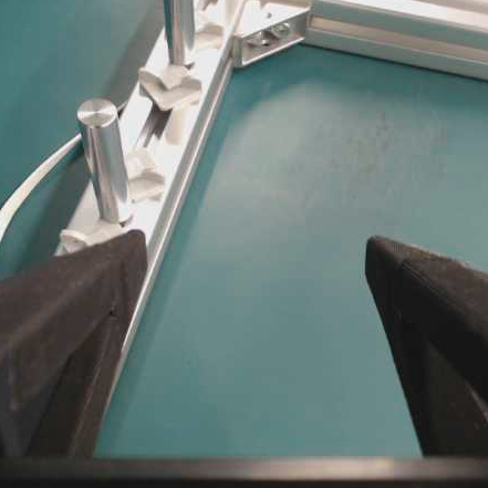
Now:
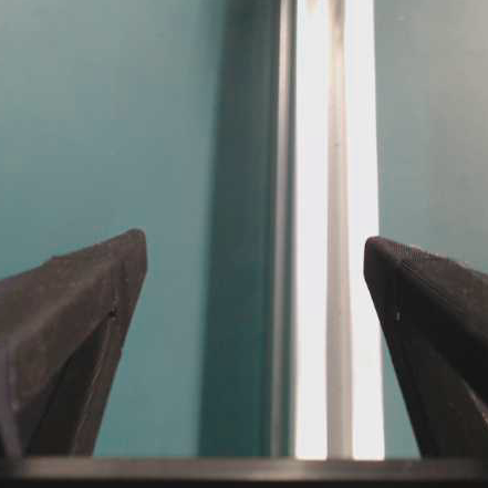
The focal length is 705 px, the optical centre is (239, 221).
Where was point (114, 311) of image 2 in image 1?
on the gripper
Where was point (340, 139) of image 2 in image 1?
out of view
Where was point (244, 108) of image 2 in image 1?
out of view
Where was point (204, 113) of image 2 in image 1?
out of view
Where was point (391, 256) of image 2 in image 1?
on the gripper
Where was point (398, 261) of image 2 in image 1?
on the gripper
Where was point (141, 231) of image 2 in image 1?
moved
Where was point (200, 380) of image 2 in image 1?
out of view
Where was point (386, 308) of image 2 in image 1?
on the gripper
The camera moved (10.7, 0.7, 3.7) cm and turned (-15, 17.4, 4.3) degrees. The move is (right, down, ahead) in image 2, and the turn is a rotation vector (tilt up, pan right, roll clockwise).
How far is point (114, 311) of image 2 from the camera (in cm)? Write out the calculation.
Same point in image 1: it moves with the camera, so can't triangulate
Estimated depth ≈ 14.1 cm
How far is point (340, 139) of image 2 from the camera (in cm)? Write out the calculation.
Same point in image 1: out of view, so can't triangulate
Estimated depth ≈ 23.8 cm
